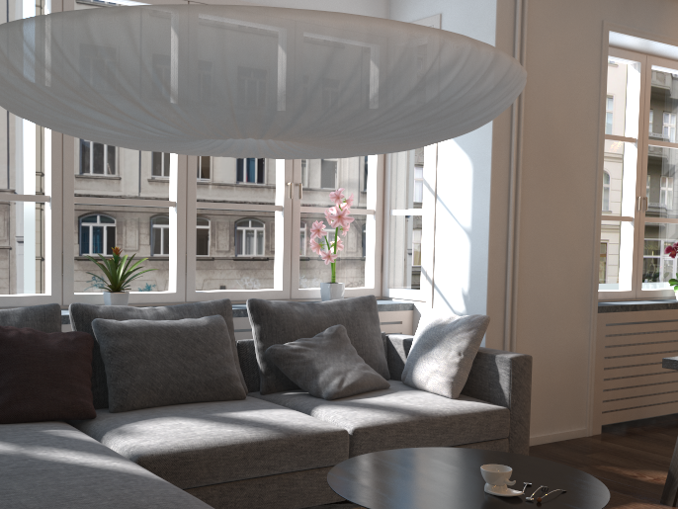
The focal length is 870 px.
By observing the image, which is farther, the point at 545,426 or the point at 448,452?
the point at 545,426

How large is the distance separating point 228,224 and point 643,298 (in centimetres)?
4853

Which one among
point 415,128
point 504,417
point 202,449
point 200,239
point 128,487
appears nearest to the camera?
point 415,128

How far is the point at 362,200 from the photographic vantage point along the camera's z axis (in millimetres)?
54409

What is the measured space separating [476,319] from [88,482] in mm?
2283

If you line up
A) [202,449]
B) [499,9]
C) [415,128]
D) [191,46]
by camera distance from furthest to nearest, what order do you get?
1. [499,9]
2. [202,449]
3. [415,128]
4. [191,46]

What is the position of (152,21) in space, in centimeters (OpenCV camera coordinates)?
(-36, -45, 169)

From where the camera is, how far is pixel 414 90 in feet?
6.28

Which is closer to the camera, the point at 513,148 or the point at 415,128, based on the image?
the point at 415,128

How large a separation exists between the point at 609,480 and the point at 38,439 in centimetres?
281

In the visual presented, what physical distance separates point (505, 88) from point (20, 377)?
2.36 m

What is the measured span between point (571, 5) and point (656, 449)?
8.70ft

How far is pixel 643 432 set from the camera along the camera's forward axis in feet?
18.3

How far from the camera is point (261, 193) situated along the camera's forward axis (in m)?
54.0

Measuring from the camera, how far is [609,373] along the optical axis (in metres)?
5.51

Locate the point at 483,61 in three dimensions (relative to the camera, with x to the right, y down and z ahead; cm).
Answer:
(32, -42, 195)

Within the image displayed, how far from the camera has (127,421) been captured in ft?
11.6

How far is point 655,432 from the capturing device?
219 inches

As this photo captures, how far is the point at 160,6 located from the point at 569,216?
3.97m

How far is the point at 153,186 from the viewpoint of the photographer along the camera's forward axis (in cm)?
5353

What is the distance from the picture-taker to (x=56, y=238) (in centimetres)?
443

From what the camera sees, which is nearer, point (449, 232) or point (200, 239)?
point (449, 232)

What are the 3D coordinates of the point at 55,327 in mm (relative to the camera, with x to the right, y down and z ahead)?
(-1249, 323, 3831)
